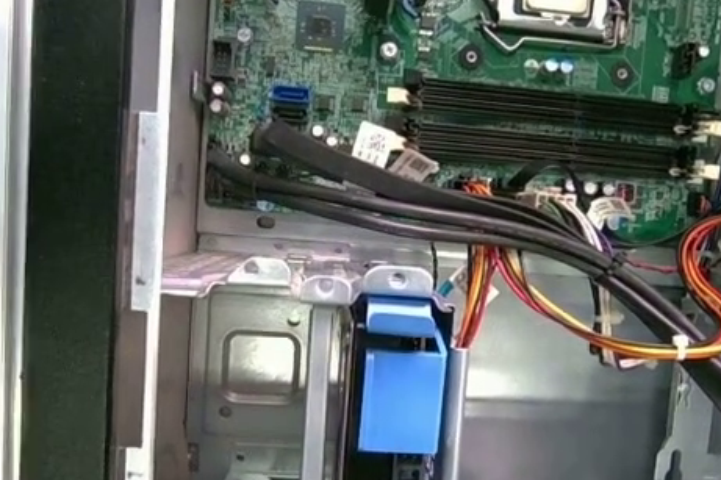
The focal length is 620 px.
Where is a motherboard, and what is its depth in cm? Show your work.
Location: (504, 28)
Opposite edges: (209, 34), (718, 66)
Apparent span = √((718 − 209)² + (66 − 34)²) = 510 px
Real span ≈ 24.6 cm
Distance = focal length × real span / apparent span = 620 × 24.6 / 510 = 29.9 cm
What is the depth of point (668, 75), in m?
0.302
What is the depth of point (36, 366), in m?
0.132
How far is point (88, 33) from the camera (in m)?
0.128
